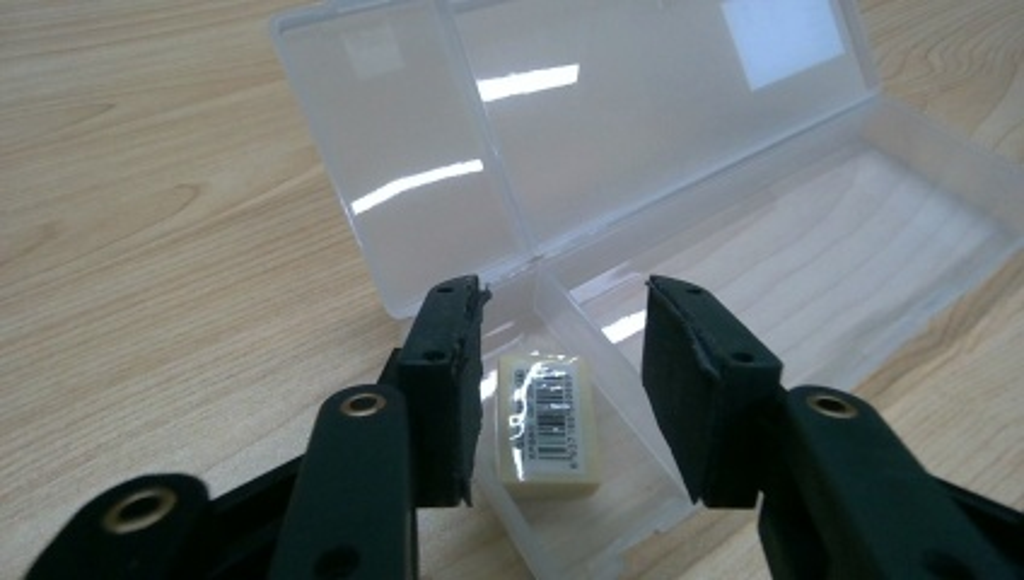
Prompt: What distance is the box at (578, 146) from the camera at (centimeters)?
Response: Around 14.9cm.

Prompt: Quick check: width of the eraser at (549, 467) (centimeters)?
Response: Roughly 2.3cm.

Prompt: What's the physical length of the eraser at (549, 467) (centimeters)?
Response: About 3.3cm, I think.

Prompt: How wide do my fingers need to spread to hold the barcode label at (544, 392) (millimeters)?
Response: Close to 16mm.

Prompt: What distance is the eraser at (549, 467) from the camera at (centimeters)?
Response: Approximately 11.8cm.

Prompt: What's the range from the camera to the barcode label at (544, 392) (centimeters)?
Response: Somewhere near 12.8cm.

